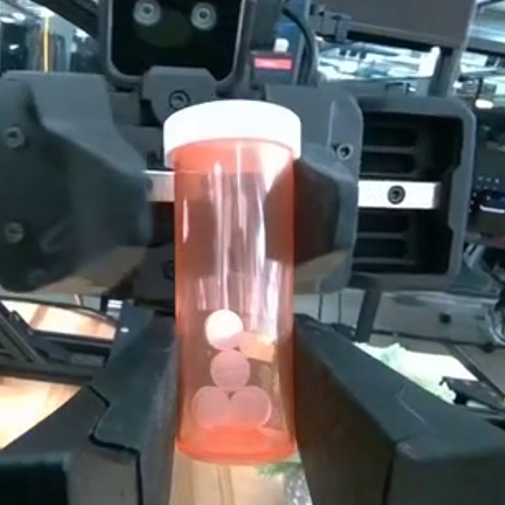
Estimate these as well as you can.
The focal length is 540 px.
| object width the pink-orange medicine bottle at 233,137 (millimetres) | 22 |
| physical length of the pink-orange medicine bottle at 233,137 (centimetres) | 6.6 |
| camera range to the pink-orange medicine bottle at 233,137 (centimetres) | 10.1 |
